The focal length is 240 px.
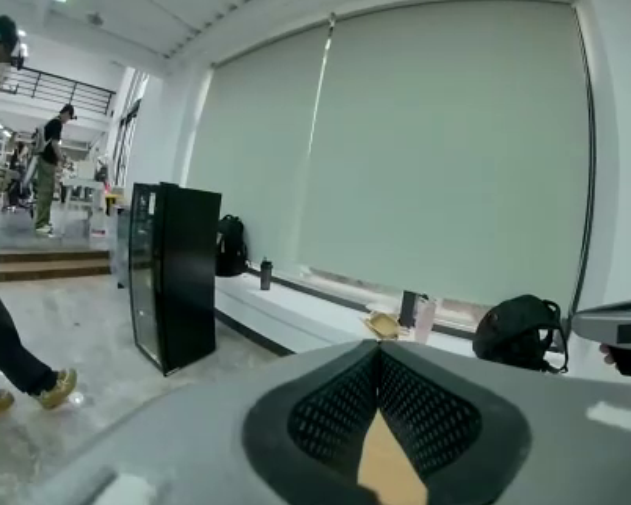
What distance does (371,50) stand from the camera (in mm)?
1218

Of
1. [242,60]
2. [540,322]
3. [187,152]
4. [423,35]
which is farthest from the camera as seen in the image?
[187,152]

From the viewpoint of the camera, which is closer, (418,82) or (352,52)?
(418,82)

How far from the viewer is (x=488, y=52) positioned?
80.9 cm

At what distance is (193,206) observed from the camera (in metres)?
1.247

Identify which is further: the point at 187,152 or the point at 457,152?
the point at 187,152

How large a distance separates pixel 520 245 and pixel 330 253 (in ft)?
3.601

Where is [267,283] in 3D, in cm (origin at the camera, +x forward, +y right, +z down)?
(176.2, -34.9, 22.3)

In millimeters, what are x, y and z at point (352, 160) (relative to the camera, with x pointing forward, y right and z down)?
(1372, 212, -563)

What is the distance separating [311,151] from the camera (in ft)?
5.071

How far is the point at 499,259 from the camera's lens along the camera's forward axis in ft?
3.108

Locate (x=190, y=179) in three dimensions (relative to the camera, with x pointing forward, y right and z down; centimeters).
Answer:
(251.6, -140.6, -77.0)

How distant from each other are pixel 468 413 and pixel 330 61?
195.3cm

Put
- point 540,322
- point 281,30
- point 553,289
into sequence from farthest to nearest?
point 281,30, point 553,289, point 540,322

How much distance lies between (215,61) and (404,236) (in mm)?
2853

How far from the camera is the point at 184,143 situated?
2.421 meters

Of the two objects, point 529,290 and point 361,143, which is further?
point 361,143

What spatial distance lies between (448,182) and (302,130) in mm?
1079

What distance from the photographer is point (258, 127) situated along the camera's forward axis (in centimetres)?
184.9

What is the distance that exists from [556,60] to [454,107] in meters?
0.683

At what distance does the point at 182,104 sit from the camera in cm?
230.2

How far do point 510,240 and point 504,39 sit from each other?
117.6 cm

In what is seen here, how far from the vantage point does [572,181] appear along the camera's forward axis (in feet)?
2.253
